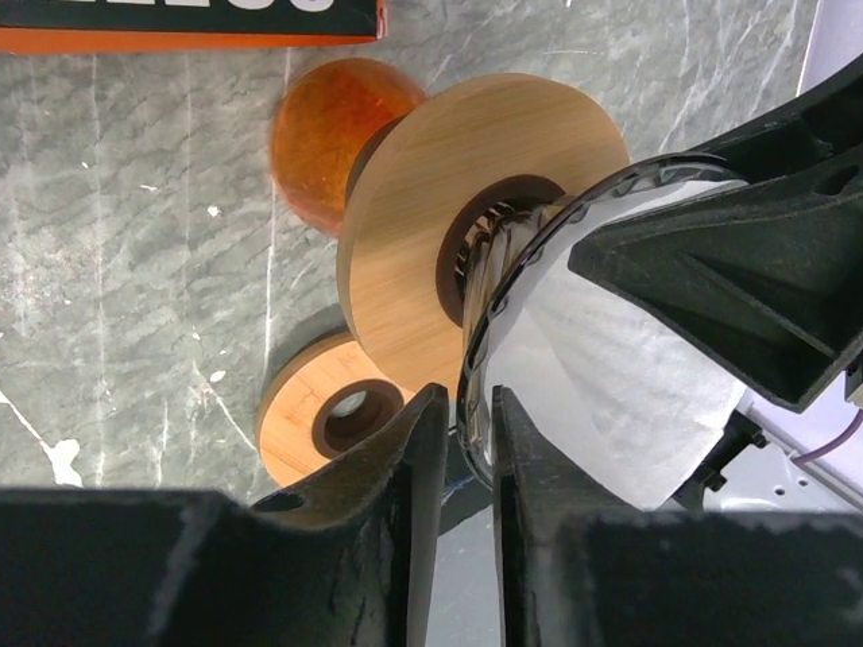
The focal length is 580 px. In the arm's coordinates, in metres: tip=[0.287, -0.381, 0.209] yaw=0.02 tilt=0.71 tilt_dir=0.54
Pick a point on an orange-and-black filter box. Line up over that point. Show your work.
Orange-and-black filter box: pixel (11, 26)
Where the gripper would land: (374, 311)
Offset right in the picture: about -0.065 m
Offset up in the picture: about 0.077 m
Picture right, in the arm's axes = (cos(yaw), sin(yaw)) = (cos(0.02), sin(0.02)) = (1.000, 0.020)
Picture up, in the arm's axes = (-sin(yaw), cos(yaw)) = (-0.020, 1.000)
Move = offset right * picture right + offset up * picture up = -0.065 * (1.000, 0.020) + 0.077 * (-0.020, 1.000) = (-0.067, 0.076) m
New position = tip + move = (0.287, -0.381) + (-0.067, 0.076) = (0.220, -0.305) m
Length of the move = sqrt((-0.067)^2 + 0.076^2) = 0.101 m
Already lined up (within 0.02 m)? 0.101 >= 0.02, so no
